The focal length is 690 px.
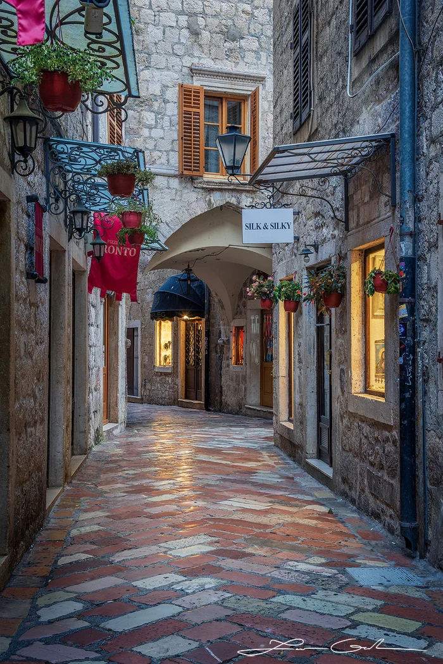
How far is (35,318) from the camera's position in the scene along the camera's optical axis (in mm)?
5008

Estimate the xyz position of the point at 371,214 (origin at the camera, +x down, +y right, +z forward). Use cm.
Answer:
(-96, 122, 564)

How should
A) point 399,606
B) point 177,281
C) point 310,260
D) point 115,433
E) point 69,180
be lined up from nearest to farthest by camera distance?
point 399,606 → point 69,180 → point 310,260 → point 115,433 → point 177,281

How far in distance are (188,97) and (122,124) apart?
1.40m

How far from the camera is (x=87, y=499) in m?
6.41

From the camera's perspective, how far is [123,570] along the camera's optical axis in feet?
13.9

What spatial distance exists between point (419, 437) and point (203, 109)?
9.46 m

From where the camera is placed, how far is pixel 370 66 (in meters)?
5.64

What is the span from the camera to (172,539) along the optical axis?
16.1ft

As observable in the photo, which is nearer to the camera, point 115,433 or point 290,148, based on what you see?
point 290,148

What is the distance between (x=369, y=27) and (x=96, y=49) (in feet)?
7.85

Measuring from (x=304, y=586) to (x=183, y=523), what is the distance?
1.62 meters

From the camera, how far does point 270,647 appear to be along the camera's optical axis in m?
3.09

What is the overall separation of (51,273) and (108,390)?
18.4 feet

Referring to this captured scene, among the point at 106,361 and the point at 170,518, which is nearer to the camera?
the point at 170,518

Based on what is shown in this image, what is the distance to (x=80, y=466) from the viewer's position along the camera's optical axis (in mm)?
7980

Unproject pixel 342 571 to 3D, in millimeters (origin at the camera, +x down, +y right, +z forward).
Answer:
(1473, 744, 4238)

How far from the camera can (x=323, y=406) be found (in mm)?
7945

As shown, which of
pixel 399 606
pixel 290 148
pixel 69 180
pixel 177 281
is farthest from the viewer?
pixel 177 281

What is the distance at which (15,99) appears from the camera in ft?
14.1

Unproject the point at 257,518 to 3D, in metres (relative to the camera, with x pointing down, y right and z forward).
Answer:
(1.51, 0.29, 5.59)

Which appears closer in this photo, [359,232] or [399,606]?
[399,606]

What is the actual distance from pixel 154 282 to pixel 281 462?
1351 centimetres
